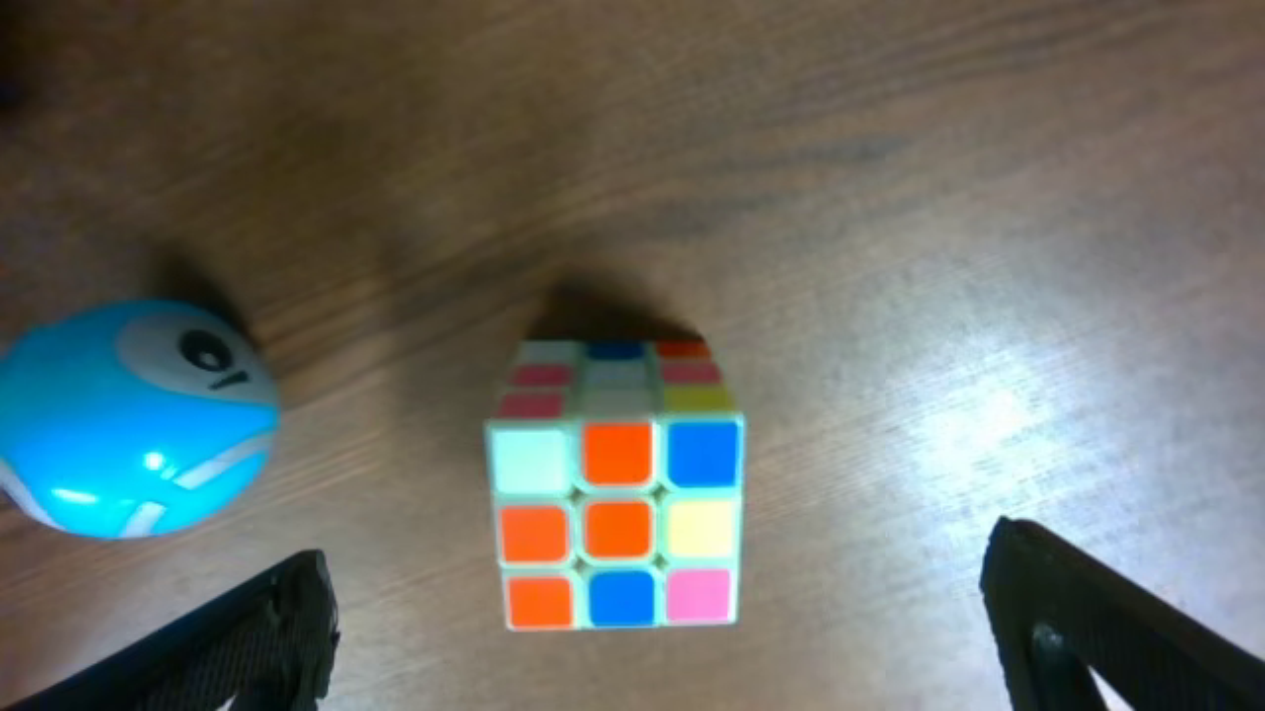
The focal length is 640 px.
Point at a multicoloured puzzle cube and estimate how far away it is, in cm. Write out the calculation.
Position in the image: (617, 425)
Endpoints: (493, 485), (742, 485)
Size in the image = 742 - 493 = 249 px
Actual size ≈ 5.5 cm
Depth = focal length * actual size / size in the image = 640 * 5.5 / 249 = 14.1 cm
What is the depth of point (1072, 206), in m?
0.181
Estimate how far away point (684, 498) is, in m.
0.143
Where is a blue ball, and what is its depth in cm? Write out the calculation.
Position in the image: (139, 392)
Endpoints: (139, 303), (139, 536)
Size in the image = 536 - 303 = 233 px
Actual size ≈ 5.5 cm
Depth = focal length * actual size / size in the image = 640 * 5.5 / 233 = 15.1 cm
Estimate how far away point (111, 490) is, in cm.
14.0
